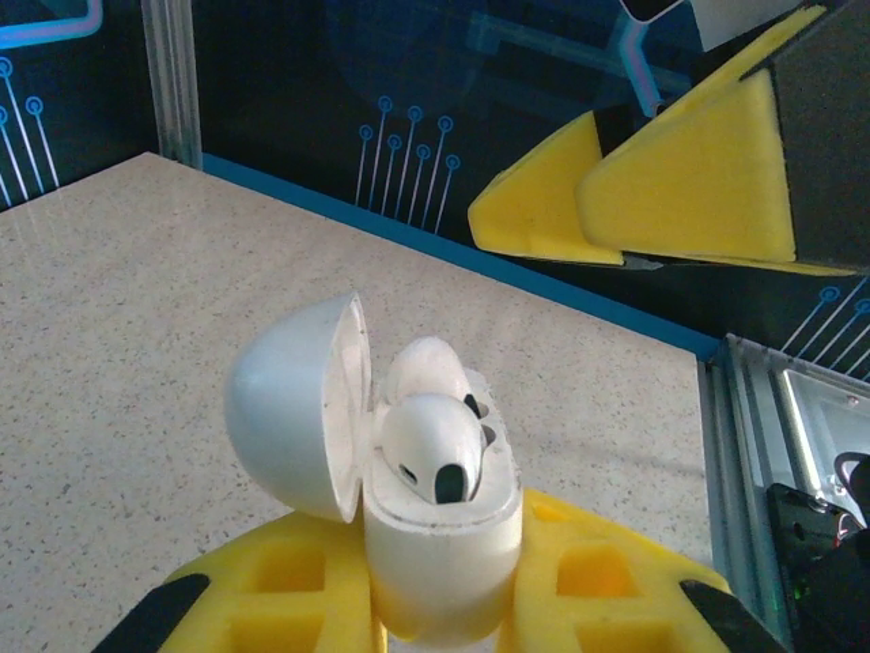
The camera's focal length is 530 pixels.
**Estimate the seated earbud @ <430, 431>'s real width, not how big it looks in the image.**
About 0.013 m

**From the charging case @ <303, 414>, how far is the lid @ <297, 387>?**
About 0.004 m

